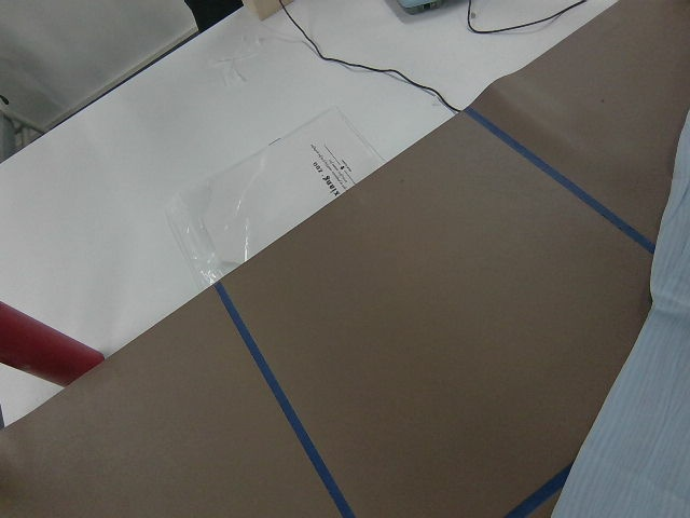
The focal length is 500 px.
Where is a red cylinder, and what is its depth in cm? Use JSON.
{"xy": [37, 350], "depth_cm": 63.5}
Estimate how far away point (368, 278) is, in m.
0.583
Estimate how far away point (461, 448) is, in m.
0.469
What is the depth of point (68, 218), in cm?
92.1
